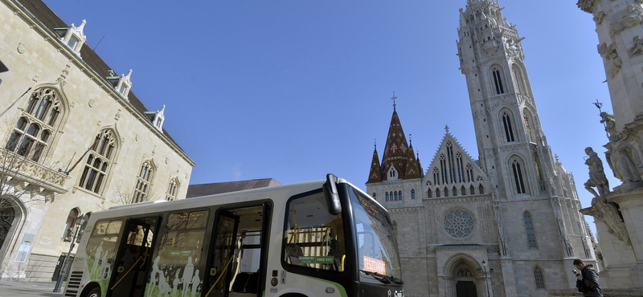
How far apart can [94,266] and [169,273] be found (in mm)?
3003

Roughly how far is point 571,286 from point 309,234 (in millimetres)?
28992

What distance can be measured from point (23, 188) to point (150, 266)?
1196 cm

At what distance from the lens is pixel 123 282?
702 cm

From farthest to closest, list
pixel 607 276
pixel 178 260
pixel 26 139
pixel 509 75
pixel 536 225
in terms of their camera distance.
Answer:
pixel 509 75 → pixel 536 225 → pixel 26 139 → pixel 607 276 → pixel 178 260

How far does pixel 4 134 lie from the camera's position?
42.5 ft

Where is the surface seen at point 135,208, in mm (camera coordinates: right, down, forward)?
(-4797, 1544, 7559)

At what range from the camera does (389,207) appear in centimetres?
3167

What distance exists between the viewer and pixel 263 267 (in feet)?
17.2

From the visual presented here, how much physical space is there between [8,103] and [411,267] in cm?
3060

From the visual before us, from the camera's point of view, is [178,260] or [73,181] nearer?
[178,260]

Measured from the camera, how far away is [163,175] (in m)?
24.2

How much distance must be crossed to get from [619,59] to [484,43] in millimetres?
31166

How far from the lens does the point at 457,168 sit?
3152 cm

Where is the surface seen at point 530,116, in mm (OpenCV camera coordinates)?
(23166, -3526, 32562)

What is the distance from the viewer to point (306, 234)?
17.0 feet

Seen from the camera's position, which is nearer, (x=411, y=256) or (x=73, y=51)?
(x=73, y=51)

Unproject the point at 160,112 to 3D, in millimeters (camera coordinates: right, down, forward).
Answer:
(-13974, -3101, 25422)

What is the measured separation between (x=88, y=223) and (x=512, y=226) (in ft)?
102

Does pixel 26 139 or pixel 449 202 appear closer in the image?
pixel 26 139

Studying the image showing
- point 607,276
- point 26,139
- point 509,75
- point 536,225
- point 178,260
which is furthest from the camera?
point 509,75

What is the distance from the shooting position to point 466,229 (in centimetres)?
2859

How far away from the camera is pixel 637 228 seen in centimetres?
769
